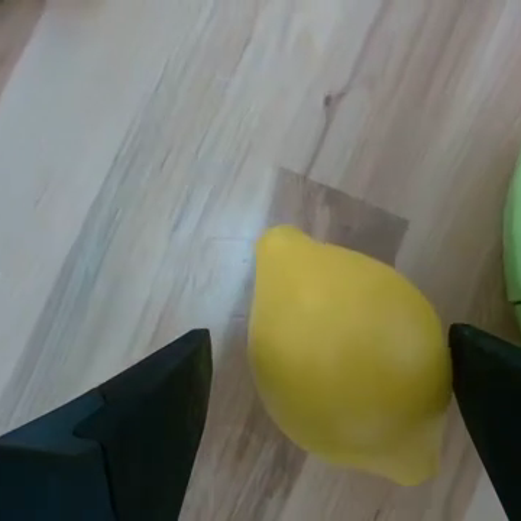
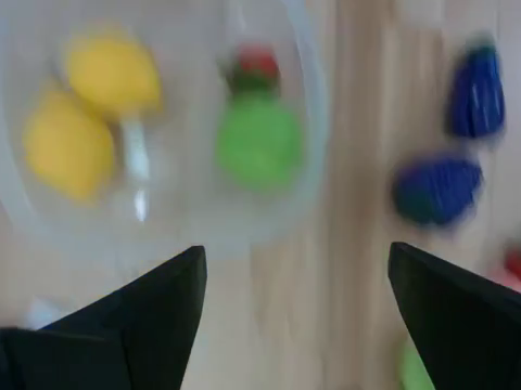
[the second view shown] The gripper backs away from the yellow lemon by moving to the right.
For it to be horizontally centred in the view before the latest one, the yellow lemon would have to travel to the left.
